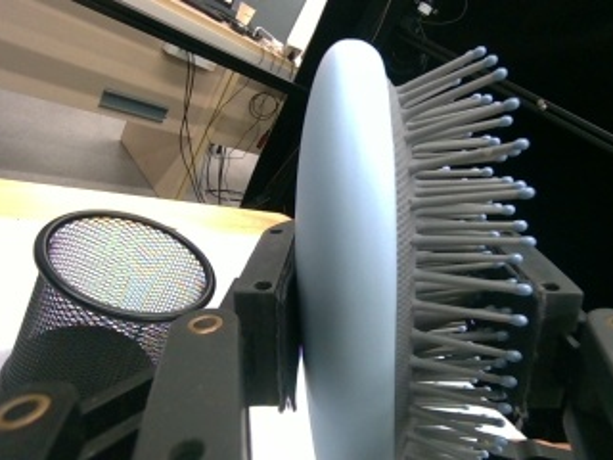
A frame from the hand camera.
**Question:** The spot at <567, 64> is it farther from camera than the spot at <98, 183>?
**Answer:** No

**Question:** Determine whether the spot at <29, 271> is positioned farther from the camera than the spot at <548, 33>.
**Answer:** No

**Question:** Which is closer to where the photo was taken from, the spot at <234, 179> or the spot at <341, 29>?
**Answer:** spot at <341, 29>

